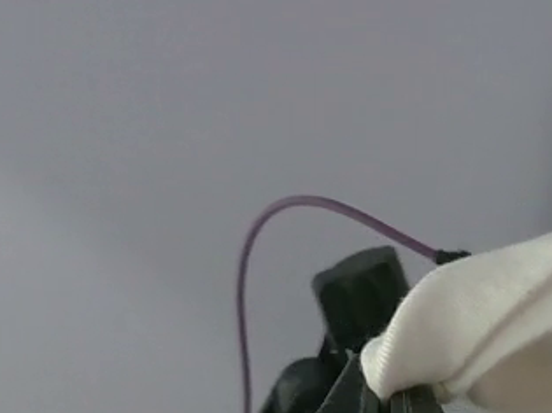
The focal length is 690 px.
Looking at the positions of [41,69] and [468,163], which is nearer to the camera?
[41,69]

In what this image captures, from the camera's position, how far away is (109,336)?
77.6 centimetres

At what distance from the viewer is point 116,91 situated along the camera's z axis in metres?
0.74

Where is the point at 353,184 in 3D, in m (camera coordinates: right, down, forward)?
(0.088, -0.024, 0.781)

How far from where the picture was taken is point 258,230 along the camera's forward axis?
0.77 metres

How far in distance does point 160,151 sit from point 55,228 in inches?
5.21

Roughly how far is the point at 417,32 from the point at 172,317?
41.3cm

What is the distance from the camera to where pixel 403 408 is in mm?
105

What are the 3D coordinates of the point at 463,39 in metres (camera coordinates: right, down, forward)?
(0.209, -0.187, 0.767)

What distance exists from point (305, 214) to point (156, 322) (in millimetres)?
202

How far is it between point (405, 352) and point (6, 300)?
70.1cm

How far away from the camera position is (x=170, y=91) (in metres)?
0.74

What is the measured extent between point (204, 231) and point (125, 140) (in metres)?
0.12

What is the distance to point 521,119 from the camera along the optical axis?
0.79m

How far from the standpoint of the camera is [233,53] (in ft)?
2.44

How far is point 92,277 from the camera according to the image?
30.05 inches

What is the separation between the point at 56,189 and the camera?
746 millimetres

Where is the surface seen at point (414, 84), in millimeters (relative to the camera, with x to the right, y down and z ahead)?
(154, -135, 769)

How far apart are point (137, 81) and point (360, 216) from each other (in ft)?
0.89
